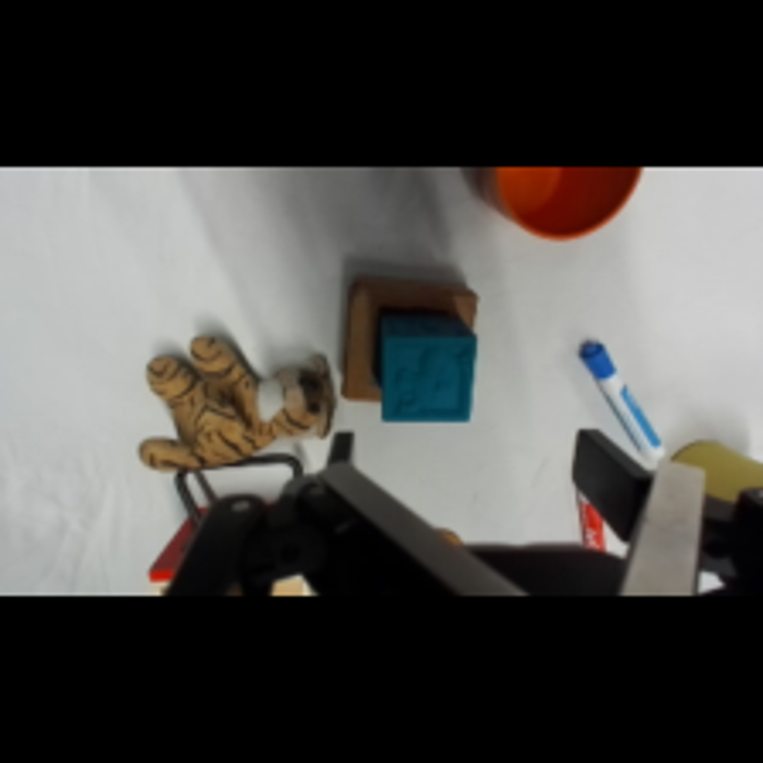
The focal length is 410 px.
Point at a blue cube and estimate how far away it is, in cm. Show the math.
Location: (427, 362)
Edge pixels: (383, 367), (471, 367)
Size in the image = 471 − 383 = 88 px
Physical size ≈ 5.4 cm
Distance = focal length × physical size ÷ size in the image = 410 × 5.4 ÷ 88 = 25.2 cm
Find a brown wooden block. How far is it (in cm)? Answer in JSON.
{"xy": [369, 298], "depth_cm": 28.1}
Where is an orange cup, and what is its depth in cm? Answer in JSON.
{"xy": [550, 202], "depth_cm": 28.3}
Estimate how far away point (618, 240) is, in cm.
30.6
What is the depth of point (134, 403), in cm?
34.5
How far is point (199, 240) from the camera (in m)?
0.300
